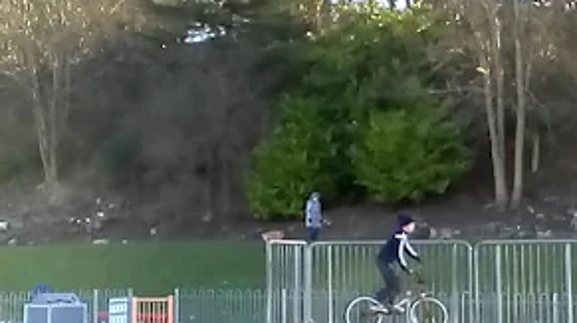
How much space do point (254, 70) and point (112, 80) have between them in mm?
6724

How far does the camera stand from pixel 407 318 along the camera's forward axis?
671 inches

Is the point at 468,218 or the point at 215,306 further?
the point at 468,218

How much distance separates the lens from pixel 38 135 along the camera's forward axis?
144 feet

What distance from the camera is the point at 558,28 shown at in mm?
33069

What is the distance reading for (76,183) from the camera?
43536 mm

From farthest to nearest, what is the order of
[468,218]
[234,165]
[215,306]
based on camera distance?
[234,165] → [468,218] → [215,306]

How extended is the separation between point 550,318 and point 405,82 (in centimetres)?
1567

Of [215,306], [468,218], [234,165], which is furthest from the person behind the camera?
[234,165]

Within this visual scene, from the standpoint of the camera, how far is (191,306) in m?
26.5

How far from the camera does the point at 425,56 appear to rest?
34739 millimetres

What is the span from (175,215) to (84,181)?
5385mm

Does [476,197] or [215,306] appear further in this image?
[476,197]

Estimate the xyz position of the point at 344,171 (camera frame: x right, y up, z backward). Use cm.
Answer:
(169, -30, -3613)

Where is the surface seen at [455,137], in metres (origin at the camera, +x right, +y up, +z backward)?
(4.80, 0.68, -34.15)

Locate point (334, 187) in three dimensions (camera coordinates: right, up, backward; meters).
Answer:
(1.40, -0.79, -36.31)

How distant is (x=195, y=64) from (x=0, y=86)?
10.2 meters

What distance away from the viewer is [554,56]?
33685 millimetres

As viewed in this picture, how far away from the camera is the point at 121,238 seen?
3896 cm

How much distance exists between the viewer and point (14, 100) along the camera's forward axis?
148 feet

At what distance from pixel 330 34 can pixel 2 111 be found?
1519 centimetres

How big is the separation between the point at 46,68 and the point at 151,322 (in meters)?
20.6
